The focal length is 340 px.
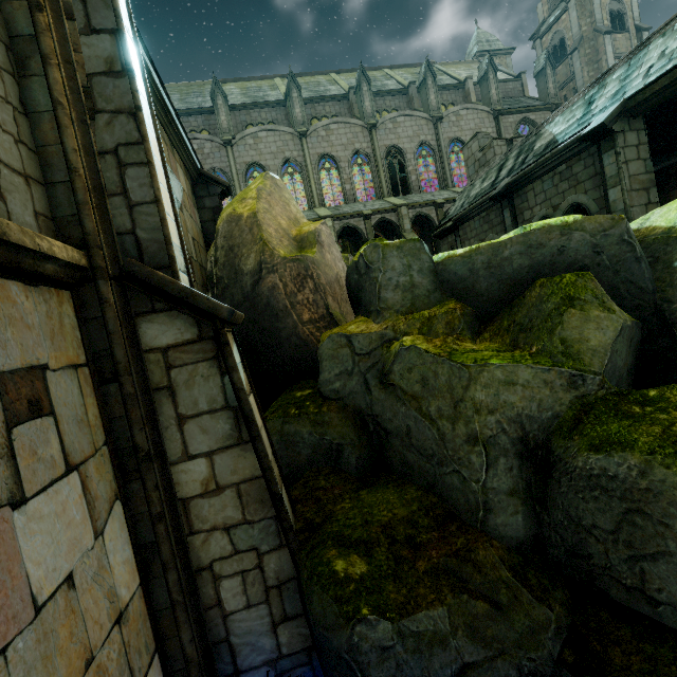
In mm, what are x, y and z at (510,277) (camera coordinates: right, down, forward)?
(2156, -763, 4246)

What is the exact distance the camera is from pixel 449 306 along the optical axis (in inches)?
179

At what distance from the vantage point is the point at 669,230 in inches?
165

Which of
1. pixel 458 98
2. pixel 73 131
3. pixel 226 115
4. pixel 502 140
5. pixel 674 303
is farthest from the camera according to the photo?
pixel 458 98

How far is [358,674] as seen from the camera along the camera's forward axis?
8.03ft

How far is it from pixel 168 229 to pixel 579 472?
13.5 ft

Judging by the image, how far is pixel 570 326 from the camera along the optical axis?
11.1 feet

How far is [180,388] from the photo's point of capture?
10.1 feet

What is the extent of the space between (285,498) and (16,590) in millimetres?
2216

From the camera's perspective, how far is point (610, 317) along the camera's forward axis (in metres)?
3.30

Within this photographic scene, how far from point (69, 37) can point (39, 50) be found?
1.04 feet

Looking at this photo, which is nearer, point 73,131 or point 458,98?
point 73,131

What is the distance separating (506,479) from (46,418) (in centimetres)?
359

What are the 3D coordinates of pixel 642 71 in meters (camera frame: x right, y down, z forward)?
(7.21, -6.33, 8.02)

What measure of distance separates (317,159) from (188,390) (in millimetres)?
29539

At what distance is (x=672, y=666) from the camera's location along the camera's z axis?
7.34ft

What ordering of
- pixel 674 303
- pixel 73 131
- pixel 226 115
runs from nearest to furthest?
pixel 73 131 → pixel 674 303 → pixel 226 115

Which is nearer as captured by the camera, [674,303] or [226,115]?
[674,303]

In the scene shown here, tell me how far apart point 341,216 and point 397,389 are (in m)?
23.7

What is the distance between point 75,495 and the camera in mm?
2297

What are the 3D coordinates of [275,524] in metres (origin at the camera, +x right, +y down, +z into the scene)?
(-0.60, 1.78, 3.24)

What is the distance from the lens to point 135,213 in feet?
9.86

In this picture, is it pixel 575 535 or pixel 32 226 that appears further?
pixel 575 535
